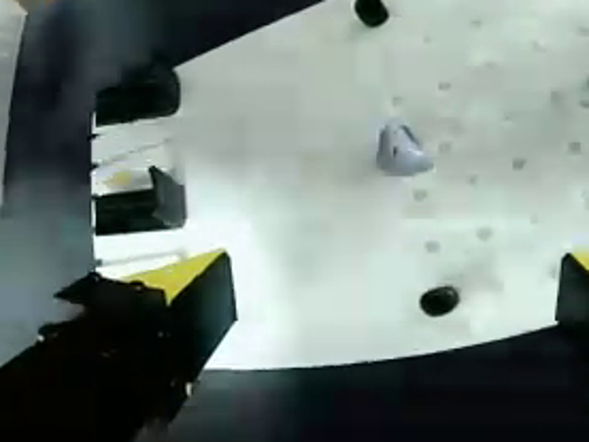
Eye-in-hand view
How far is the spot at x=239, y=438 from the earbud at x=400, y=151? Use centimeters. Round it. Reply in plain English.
A straight line from the spot at x=239, y=438 to the earbud at x=400, y=151 would be 17 centimeters long.
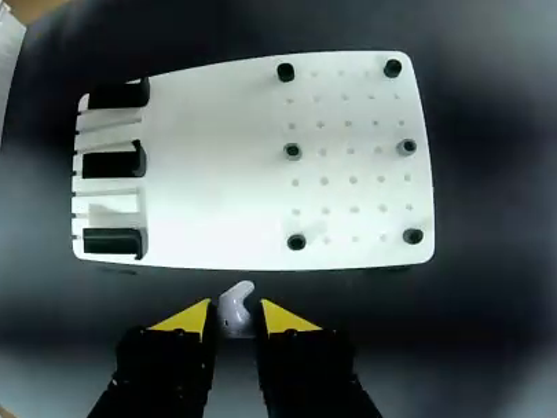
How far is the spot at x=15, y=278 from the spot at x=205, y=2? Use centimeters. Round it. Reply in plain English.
A straight line from the spot at x=15, y=278 to the spot at x=205, y=2 would be 38 centimeters long.
